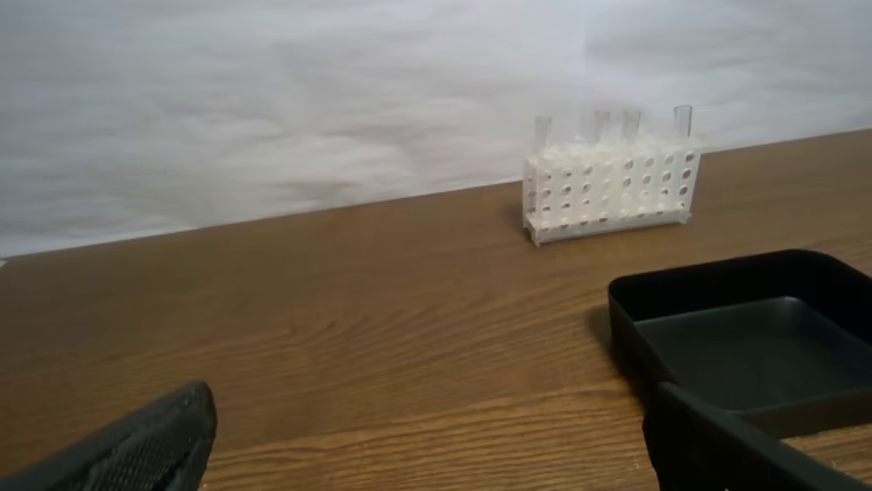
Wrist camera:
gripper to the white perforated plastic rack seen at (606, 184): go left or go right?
That's right.
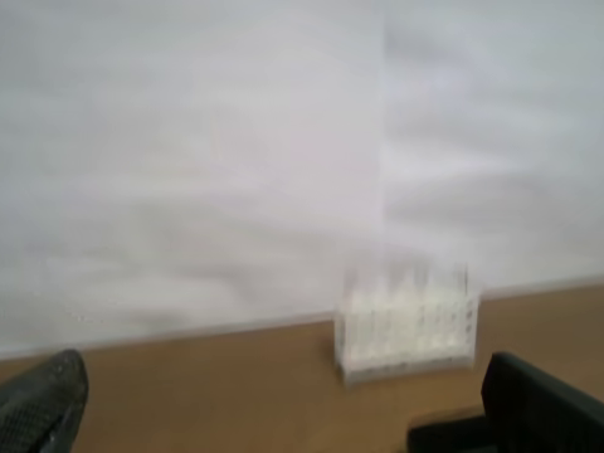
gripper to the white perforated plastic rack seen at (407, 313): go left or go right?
That's right.
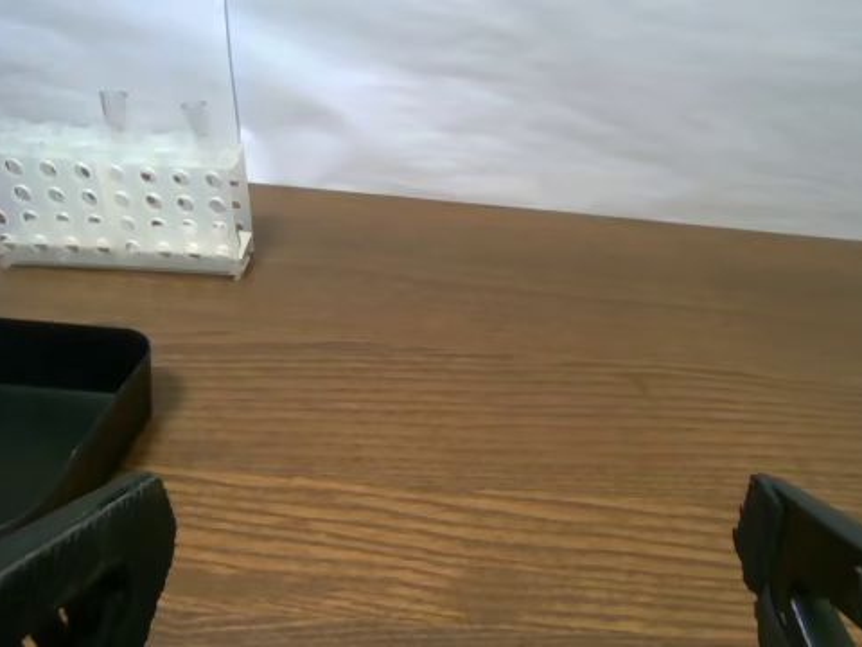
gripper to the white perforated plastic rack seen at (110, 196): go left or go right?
That's left.
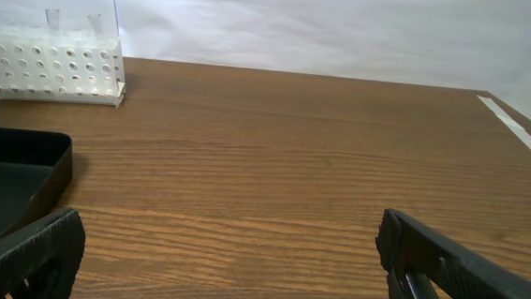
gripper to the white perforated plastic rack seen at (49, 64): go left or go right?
That's left.
